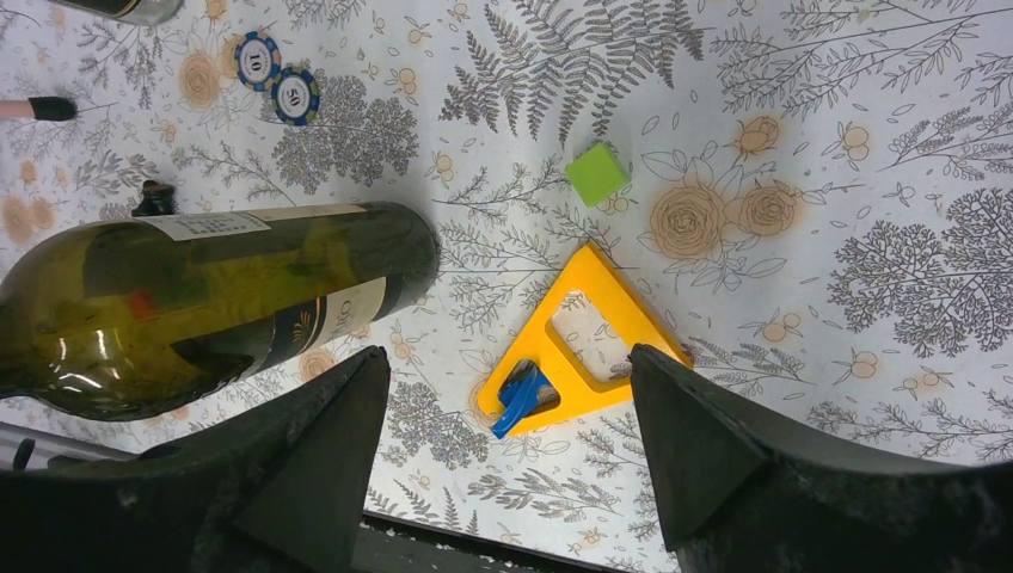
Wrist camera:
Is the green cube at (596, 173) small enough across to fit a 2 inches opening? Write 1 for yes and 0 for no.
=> 1
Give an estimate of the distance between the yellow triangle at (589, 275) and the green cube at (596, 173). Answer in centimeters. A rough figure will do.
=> I'd say 6 centimeters.
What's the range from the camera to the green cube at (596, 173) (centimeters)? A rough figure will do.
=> I'd estimate 28 centimeters.
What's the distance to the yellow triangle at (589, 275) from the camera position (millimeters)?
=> I'd estimate 299 millimeters.
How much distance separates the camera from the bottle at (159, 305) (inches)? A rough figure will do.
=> The camera is 7 inches from the bottle at (159, 305).
